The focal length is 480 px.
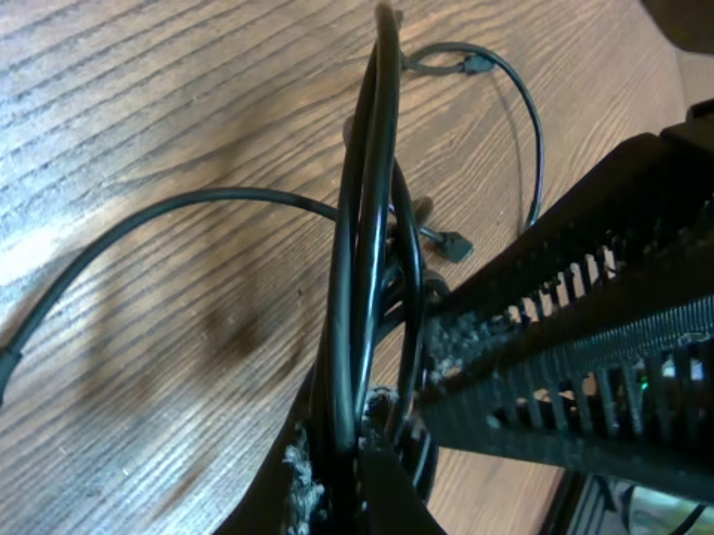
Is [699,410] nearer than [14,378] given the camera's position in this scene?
Yes

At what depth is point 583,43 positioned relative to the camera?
1.573 ft

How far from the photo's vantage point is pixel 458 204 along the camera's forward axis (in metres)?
0.313

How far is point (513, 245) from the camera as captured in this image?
0.133 metres

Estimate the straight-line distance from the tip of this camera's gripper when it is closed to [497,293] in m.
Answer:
0.062

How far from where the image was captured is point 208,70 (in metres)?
0.191

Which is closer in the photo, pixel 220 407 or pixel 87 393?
pixel 87 393

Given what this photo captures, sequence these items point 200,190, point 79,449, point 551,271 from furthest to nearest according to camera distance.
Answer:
point 200,190 > point 79,449 > point 551,271

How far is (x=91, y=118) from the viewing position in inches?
6.26

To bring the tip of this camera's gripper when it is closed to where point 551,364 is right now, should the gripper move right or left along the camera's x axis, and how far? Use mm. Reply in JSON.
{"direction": "right", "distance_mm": 42}

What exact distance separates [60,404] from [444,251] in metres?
0.216

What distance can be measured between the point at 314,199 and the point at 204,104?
0.064 m

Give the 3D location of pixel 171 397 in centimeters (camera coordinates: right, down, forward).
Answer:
(-6.8, 4.8, 17.6)

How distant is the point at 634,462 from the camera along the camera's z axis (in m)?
0.102

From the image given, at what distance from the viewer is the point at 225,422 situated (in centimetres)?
19.1

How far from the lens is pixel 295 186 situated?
8.66 inches

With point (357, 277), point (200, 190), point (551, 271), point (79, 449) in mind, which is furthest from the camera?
point (200, 190)

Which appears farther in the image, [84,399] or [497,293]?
[84,399]

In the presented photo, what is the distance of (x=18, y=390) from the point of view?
5.59 inches

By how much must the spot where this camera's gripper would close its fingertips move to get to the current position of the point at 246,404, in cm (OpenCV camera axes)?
(-4.2, 2.3, 10.3)

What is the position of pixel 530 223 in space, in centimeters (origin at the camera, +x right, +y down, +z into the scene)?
(13.5, -3.4, 38.0)

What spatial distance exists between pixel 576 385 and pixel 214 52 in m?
0.178

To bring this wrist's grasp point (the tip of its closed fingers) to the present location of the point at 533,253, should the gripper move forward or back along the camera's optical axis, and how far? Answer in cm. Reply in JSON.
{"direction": "forward", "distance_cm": 3.3}

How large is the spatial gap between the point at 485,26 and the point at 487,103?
0.184 ft

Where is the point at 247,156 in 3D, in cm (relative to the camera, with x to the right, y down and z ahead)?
(-4.6, -4.7, 20.2)

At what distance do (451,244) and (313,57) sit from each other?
137mm

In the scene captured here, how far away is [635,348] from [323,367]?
5.7 cm
